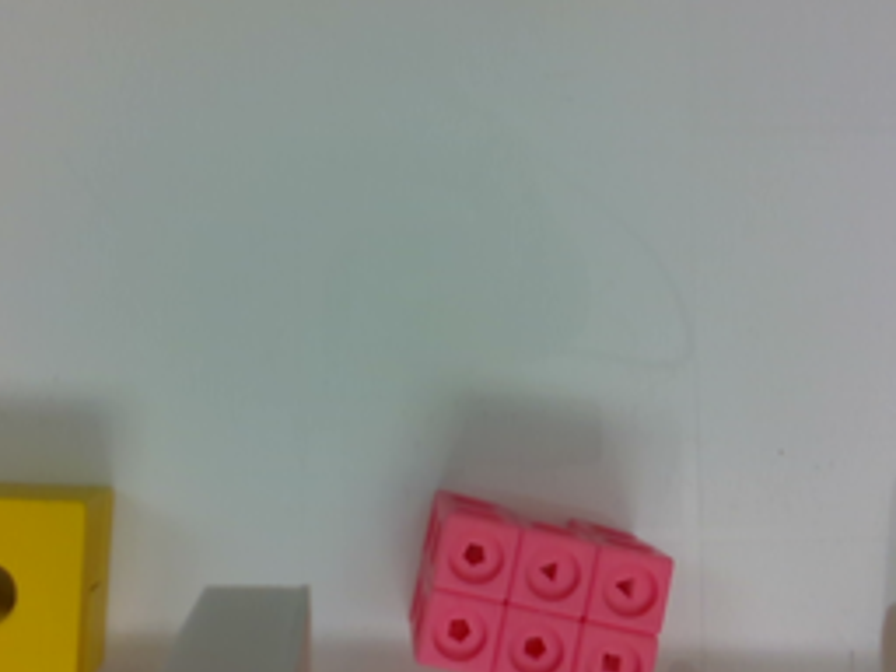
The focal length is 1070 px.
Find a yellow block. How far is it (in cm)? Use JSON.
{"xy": [1, 561], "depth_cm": 28.0}
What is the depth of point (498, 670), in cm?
27.1
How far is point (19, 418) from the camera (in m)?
0.307
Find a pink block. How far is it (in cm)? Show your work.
Pixel: (537, 649)
Edge pixels: (503, 644), (571, 657)
Span in pixels = sqrt((571 - 503)**2 + (657 - 644)**2) = 69 px
Real span ~ 1.7 cm
Depth = focal length * real span / span in pixels = 1070 * 1.7 / 69 = 26.4 cm
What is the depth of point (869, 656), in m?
0.308
